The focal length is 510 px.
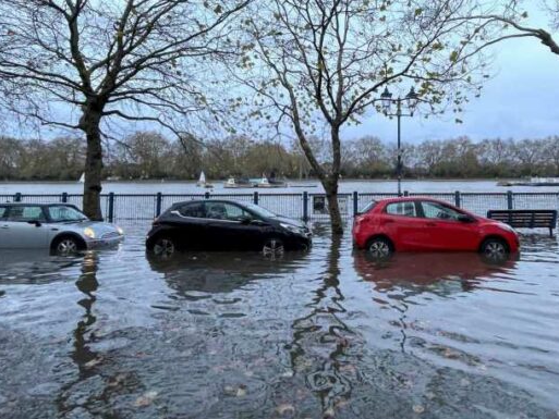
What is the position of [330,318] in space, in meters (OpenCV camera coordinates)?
(0.58, 1.24, 5.78)

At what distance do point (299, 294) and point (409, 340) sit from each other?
2.43m

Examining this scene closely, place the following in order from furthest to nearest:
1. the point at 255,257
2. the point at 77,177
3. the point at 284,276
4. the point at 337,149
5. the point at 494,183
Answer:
the point at 494,183 > the point at 77,177 > the point at 337,149 > the point at 255,257 > the point at 284,276

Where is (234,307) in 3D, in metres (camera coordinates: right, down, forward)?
(-0.56, 1.24, 6.46)

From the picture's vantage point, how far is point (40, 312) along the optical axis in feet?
20.6

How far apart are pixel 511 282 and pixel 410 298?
2199 mm

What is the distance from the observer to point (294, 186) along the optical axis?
64.8 metres

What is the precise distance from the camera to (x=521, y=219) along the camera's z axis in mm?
16148

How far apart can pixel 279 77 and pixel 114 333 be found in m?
13.0

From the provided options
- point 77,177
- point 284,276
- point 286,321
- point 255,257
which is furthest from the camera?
point 77,177

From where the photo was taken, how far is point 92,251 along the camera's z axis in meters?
12.4

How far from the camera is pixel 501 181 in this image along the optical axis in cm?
7864

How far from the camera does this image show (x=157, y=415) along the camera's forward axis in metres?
3.39

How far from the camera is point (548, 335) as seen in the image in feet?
16.3

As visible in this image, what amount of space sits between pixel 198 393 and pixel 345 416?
111 centimetres

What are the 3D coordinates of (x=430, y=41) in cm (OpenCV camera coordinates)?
(445, -492, 1487)

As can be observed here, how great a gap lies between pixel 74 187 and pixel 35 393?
51.6 m

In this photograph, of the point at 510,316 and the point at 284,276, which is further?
the point at 284,276

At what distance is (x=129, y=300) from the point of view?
692cm

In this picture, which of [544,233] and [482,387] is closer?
[482,387]

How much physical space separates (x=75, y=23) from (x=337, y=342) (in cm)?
1555

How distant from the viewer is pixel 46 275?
9.04 m

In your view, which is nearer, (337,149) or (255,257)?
(255,257)
